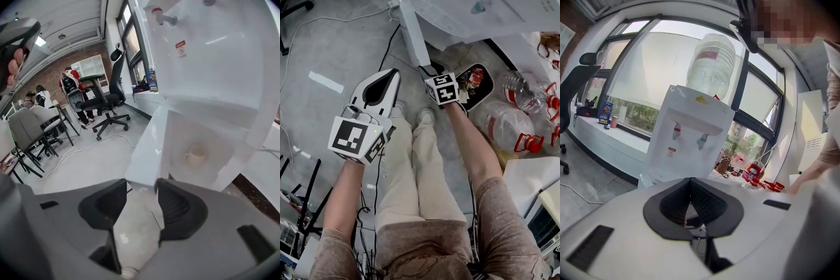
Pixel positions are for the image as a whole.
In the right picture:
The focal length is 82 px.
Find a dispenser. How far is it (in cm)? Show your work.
Location: (690, 136)
Endpoints: (652, 132), (718, 155)
Size in the image = √((718 - 652)² + (155 - 132)²) = 70 px
Real size ≈ 29.4 cm
Distance from the camera = focal length · real size / size in the image = 82 · 29.4 / 70 = 34.4 cm
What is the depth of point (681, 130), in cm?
33.1
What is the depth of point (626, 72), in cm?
79.6
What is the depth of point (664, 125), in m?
0.32
